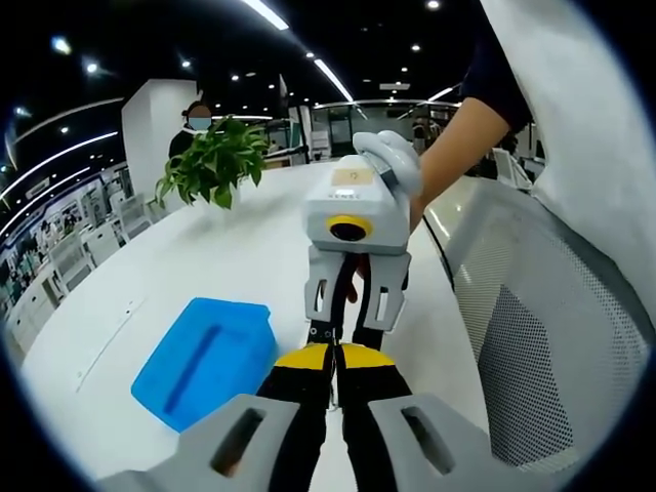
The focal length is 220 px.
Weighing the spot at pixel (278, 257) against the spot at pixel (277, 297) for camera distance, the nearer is the spot at pixel (277, 297).
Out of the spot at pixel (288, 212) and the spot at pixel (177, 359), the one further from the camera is the spot at pixel (288, 212).
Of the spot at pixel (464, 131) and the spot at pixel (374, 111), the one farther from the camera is the spot at pixel (374, 111).
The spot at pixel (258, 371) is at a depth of 19.3 centimetres.
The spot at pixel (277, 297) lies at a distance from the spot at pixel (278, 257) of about 12.2 centimetres.
